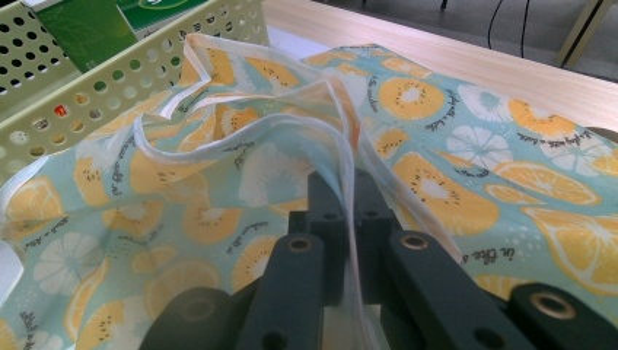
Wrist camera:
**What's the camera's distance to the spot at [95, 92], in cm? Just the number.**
22.5

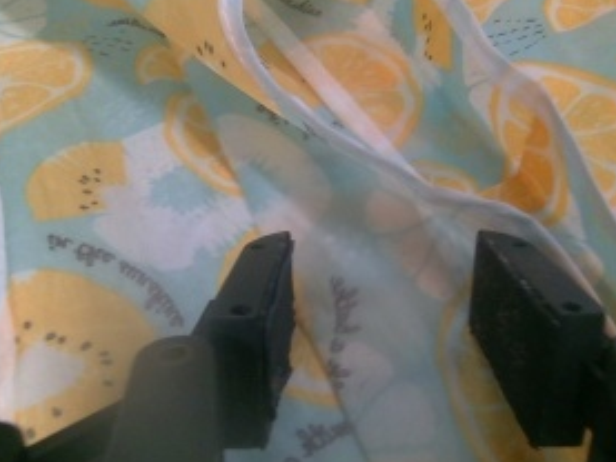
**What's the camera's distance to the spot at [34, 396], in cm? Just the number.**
8.3

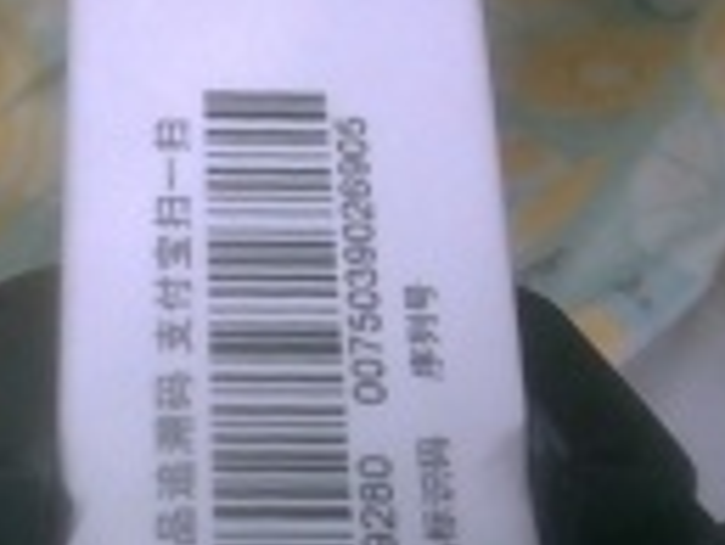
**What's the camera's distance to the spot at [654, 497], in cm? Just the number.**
8.0

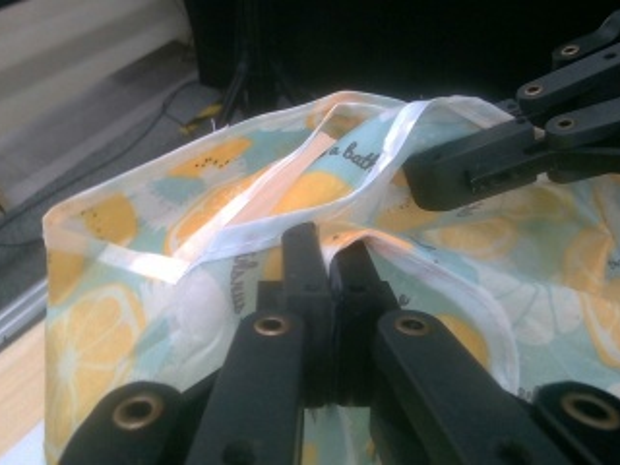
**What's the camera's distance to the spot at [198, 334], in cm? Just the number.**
11.1

